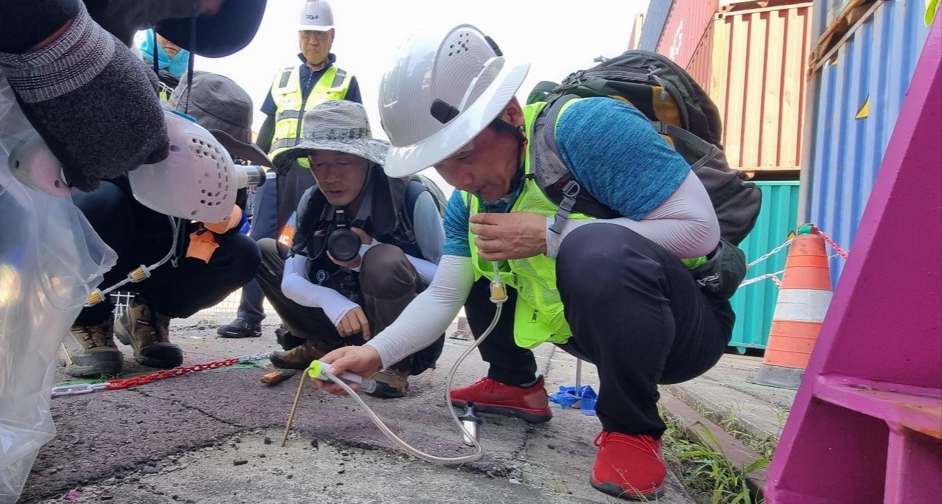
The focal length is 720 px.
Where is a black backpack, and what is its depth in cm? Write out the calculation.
Pixel: (666, 117)
Edge pixels: (530, 92), (760, 192)
Span in the image = √((760 - 530)² + (192 - 92)²) = 251 px
Physical span ≈ 50.9 cm
Depth = focal length × physical span / span in the image = 720 × 50.9 / 251 = 146.0 cm
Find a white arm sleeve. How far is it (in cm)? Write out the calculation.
Pixel: (665, 222)
Edge pixels: (546, 238), (716, 218)
Span in the image = √((716 - 546)² + (238 - 218)²) = 171 px
Physical span ≈ 31.1 cm
Depth = focal length × physical span / span in the image = 720 × 31.1 / 171 = 130.9 cm
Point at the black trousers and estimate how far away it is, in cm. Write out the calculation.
Pixel: (619, 323)
Edge pixels: (464, 308), (730, 335)
Span in the image = √((730 - 464)² + (335 - 308)²) = 267 px
Physical span ≈ 47.9 cm
Depth = focal length × physical span / span in the image = 720 × 47.9 / 267 = 129.2 cm
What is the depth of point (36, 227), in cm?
101.9
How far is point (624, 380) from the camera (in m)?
1.269
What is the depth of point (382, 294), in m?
1.810
